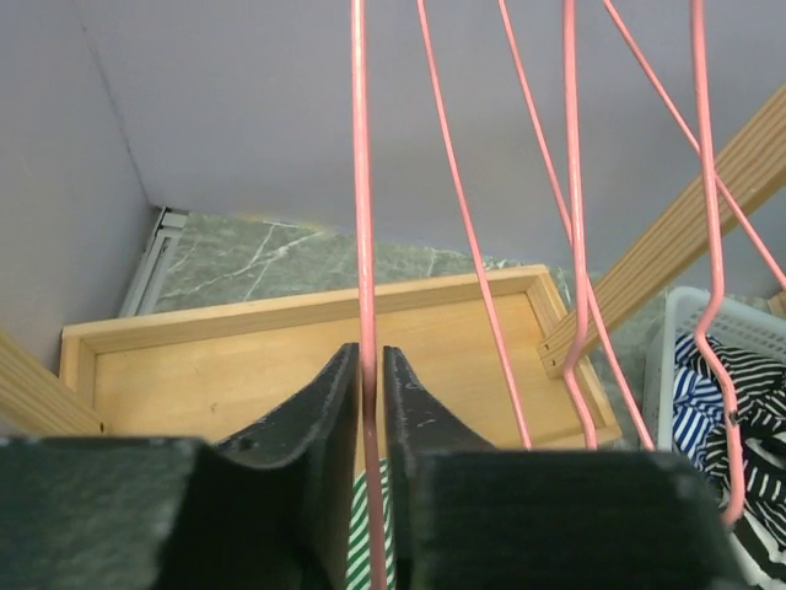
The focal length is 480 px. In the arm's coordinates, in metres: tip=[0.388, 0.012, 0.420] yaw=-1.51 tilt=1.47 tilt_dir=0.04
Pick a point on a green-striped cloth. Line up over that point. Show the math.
Green-striped cloth: pixel (359, 559)
Where the gripper would land: (372, 355)
Gap right in the picture ~ 0.040 m, ignoring height (the point only appears left of the landing spot because of the viewpoint)
Gap up in the picture ~ -0.029 m
Picture right, in the arm's axes = (cos(yaw), sin(yaw)) = (cos(-1.51), sin(-1.51)) = (0.061, -0.998)
Picture up, in the arm's axes = (-sin(yaw), cos(yaw)) = (0.998, 0.061)
Move = gap right * picture right + gap up * picture up = 0.040 * (0.061, -0.998) + (-0.029) * (0.998, 0.061) = (-0.027, -0.042) m
Goal = tip + move = (0.388, 0.012) + (-0.027, -0.042) = (0.361, -0.030) m
Distance to move = sqrt((-0.027)**2 + (-0.042)**2) = 0.050 m
Lined up to begin with (within 0.02 m)? 0.050 >= 0.02, so no
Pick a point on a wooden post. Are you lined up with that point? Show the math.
Wooden post: pixel (752, 162)
Where the gripper would land: (372, 355)
Gap right in the picture ~ 0.264 m
Gap up in the picture ~ 0.192 m
Picture right, in the arm's axes = (cos(yaw), sin(yaw)) = (cos(-1.51), sin(-1.51)) = (0.061, -0.998)
Picture up, in the arm's axes = (-sin(yaw), cos(yaw)) = (0.998, 0.061)
Move = gap right * picture right + gap up * picture up = 0.264 * (0.061, -0.998) + 0.192 * (0.998, 0.061) = (0.208, -0.252) m
Goal = tip + move = (0.388, 0.012) + (0.208, -0.252) = (0.596, -0.240) m
Distance to move = sqrt(0.208**2 + (-0.252)**2) = 0.327 m
Lined up (within 0.02 m)? 0.327 >= 0.02, so no
